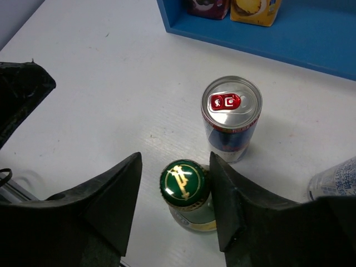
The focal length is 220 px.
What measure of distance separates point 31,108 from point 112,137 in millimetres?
252

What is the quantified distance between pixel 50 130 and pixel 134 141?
0.16 metres

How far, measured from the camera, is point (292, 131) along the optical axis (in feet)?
0.98

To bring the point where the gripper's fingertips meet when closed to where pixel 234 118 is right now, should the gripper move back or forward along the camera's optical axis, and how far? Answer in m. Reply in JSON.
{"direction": "forward", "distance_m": 0.033}

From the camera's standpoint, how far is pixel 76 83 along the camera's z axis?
401 millimetres

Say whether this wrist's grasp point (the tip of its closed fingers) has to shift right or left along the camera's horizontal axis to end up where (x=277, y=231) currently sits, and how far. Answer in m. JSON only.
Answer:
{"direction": "right", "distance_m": 0.025}

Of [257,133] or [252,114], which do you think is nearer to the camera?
[252,114]

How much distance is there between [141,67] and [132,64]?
0.02m

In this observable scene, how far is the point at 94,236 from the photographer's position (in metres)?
0.07

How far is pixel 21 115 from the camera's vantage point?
95 millimetres

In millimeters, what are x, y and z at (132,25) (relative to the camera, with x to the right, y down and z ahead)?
(-100, -210, 428)

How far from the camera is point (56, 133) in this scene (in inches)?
14.54

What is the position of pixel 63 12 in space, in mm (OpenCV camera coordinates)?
(-267, -271, 485)

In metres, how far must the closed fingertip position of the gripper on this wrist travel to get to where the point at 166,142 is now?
0.18

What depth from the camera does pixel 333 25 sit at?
33.5cm

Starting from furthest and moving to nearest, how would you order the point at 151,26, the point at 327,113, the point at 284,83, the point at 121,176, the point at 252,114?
the point at 151,26, the point at 284,83, the point at 327,113, the point at 252,114, the point at 121,176

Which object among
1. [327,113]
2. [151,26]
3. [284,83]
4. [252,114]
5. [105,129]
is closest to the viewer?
[252,114]

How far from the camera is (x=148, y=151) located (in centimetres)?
32.7

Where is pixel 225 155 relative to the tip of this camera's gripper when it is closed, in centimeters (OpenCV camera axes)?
(5.7, 0.9, 11.1)

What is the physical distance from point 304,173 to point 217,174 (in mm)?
218

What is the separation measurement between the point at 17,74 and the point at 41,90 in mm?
11

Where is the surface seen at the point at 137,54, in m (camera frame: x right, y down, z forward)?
(-0.083, -0.142, 0.399)

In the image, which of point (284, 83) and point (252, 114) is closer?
point (252, 114)

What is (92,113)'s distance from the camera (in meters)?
0.37

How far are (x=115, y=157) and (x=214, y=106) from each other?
8.00 inches

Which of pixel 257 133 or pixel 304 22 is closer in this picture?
pixel 257 133

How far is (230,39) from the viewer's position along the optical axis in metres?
0.36
